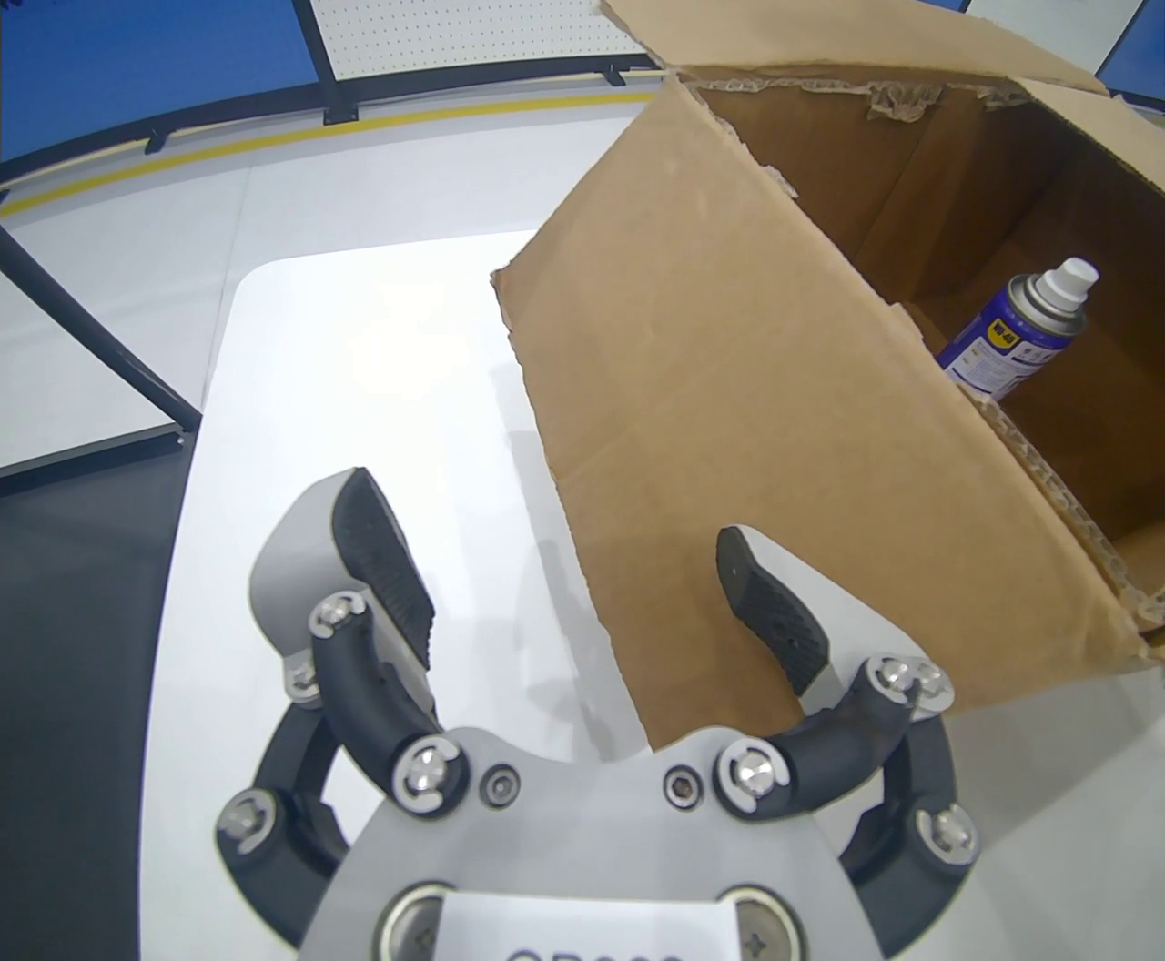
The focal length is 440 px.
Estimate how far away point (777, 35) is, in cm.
18.8
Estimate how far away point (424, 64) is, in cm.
161.5
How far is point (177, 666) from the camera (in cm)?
20.4
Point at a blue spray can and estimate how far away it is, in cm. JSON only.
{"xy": [1020, 331], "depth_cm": 20.4}
